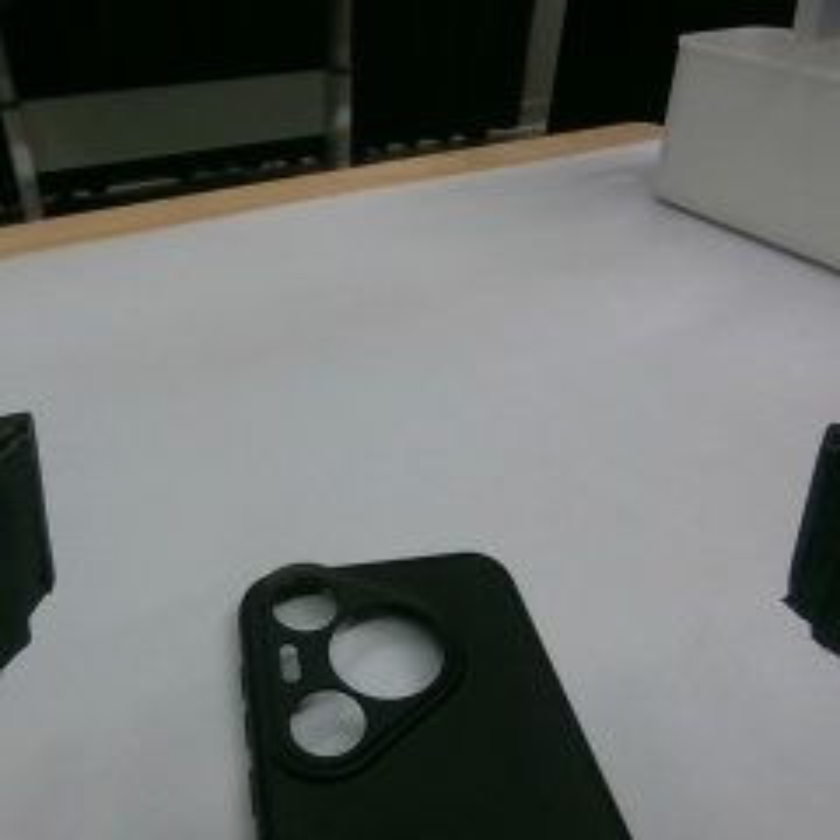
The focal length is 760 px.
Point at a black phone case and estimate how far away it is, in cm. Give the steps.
Position in the image: (470, 764)
Opposite edges: (246, 696), (561, 696)
Size in pixels = 561 - 246 = 315 px
Actual size: about 7.6 cm
Depth = focal length * actual size / size in pixels = 760 * 7.6 / 315 = 18.3 cm
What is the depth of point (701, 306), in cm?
37.3
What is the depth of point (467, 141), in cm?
261.5
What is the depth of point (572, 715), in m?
0.18
